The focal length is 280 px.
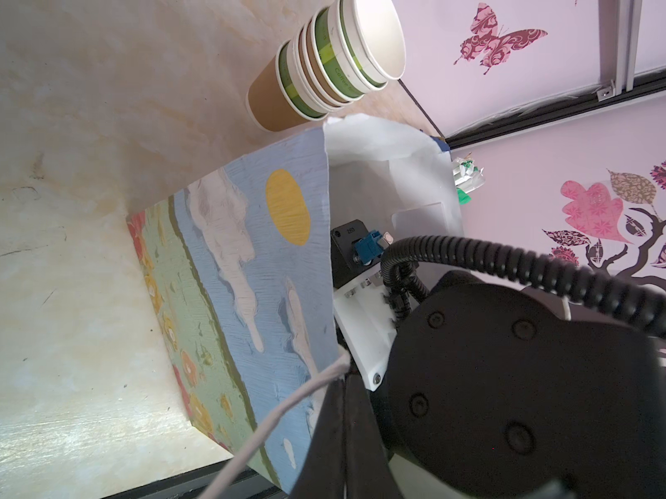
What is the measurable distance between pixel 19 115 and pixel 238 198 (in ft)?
0.789

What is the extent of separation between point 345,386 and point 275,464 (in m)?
0.098

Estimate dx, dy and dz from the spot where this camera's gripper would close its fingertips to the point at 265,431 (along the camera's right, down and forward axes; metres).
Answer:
(-0.028, 0.016, 0.012)

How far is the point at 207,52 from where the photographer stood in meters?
0.337

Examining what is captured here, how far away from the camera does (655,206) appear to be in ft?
1.913

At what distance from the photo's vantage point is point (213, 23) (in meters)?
0.342

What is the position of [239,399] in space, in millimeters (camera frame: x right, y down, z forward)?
(-57, 86, 178)

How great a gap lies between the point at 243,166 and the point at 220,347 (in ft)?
0.373

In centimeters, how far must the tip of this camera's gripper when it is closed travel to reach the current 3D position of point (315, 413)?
2.8

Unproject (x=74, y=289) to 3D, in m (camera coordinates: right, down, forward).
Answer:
(-0.221, 0.031, 0.248)

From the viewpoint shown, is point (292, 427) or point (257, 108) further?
point (257, 108)

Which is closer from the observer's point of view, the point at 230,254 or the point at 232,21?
the point at 230,254

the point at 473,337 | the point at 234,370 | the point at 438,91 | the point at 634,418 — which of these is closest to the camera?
the point at 634,418

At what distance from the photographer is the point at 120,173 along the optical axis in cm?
27.3

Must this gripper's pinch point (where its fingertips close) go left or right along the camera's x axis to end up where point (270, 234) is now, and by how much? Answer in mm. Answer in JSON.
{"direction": "left", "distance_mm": 29}

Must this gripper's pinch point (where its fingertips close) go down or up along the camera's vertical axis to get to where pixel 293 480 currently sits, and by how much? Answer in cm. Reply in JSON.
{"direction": "down", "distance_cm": 5.9}

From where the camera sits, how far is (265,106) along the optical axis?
34.3cm

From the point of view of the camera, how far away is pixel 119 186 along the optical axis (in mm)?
272

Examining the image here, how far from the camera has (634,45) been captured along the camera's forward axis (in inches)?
20.74

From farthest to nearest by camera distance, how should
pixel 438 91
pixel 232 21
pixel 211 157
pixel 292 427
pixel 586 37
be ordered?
pixel 438 91 → pixel 586 37 → pixel 232 21 → pixel 211 157 → pixel 292 427

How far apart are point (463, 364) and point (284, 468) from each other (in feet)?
0.366

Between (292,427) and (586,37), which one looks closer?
(292,427)

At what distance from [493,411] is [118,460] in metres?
0.333

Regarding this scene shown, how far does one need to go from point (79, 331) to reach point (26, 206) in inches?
4.07

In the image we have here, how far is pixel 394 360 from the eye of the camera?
0.104 meters

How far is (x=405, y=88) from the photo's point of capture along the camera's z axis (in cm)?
74.0

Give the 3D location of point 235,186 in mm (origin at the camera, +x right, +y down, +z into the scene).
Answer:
(-45, -28, 130)
